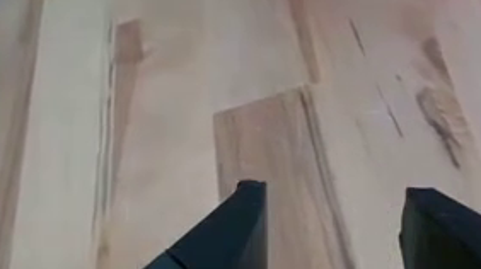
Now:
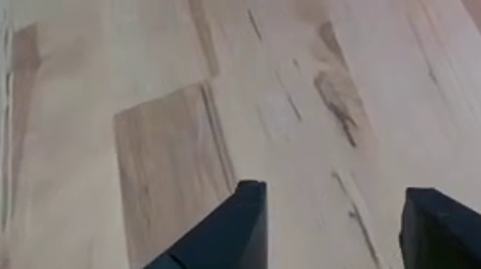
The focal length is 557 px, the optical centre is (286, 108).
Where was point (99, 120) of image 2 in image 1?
[199, 118]
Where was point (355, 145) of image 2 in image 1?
[458, 165]
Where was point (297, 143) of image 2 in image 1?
[398, 158]
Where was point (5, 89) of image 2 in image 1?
[109, 80]
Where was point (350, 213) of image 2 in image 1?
hidden
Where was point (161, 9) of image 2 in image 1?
[263, 14]
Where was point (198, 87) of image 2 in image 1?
[298, 93]
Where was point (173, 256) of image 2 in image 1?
on the gripper
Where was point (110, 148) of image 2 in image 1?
[208, 147]
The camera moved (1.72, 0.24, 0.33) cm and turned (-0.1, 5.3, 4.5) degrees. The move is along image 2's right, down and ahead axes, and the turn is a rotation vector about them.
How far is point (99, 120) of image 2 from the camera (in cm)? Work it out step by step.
In image 1: (199, 118)
Lens distortion: small
With the camera's turn undone = (199, 118) rotated by (0.1, -5.3, -4.5) degrees = (146, 126)
Disparity in x = 146 - 99 = 47 px
Pixels from centre = 146 - 286 = -140 px
Depth = (focal length * move right - pixels from centre * move ahead) / disparity = (557 * 1.72 - (-140) * 0.33) / 47 = (958.04 - (-46.2)) / 47 = 1004.24 / 47 = 21.4 cm
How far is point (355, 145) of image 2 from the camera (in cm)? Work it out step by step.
In image 1: (458, 165)
Lens distortion: small
With the camera's turn undone = (458, 165) rotated by (0.1, -5.3, -4.5) degrees = (407, 151)
Disparity in x = 407 - 355 = 52 px
Pixels from centre = 407 - 286 = 121 px
Depth = (focal length * move right - pixels from centre * move ahead) / disparity = (557 * 1.72 - 121 * 0.33) / 52 = (958.04 - 39.93) / 52 = 918.11 / 52 = 17.7 cm
